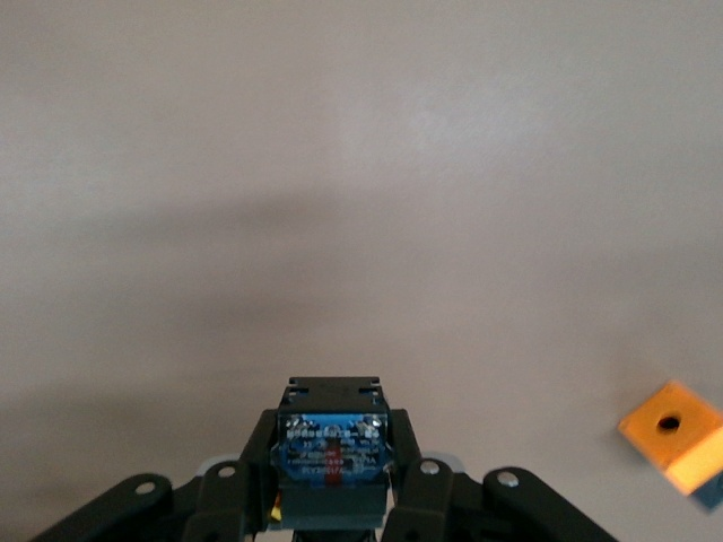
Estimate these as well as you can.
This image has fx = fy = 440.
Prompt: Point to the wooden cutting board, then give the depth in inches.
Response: No wooden cutting board in view, so I can't say.

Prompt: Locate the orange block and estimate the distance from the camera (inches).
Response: <673, 435>, 16.0 inches

